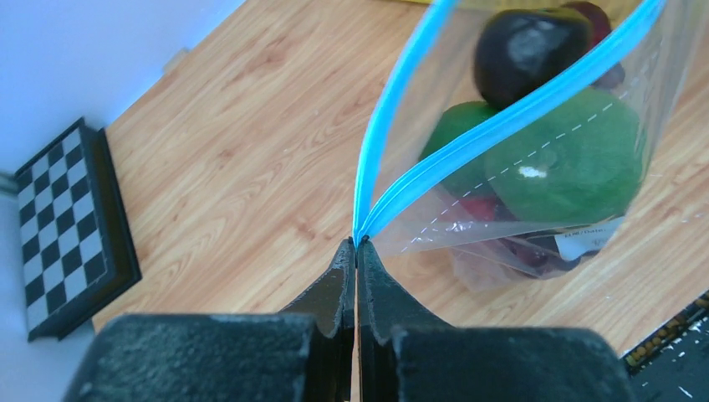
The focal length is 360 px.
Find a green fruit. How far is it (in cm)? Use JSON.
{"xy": [572, 184], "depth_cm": 16.9}
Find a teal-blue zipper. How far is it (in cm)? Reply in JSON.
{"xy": [510, 121], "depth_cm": 13.9}
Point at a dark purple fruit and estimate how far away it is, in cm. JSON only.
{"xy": [535, 41], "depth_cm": 18.7}
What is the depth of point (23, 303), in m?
0.500
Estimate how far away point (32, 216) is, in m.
0.557
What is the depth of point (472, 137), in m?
0.140
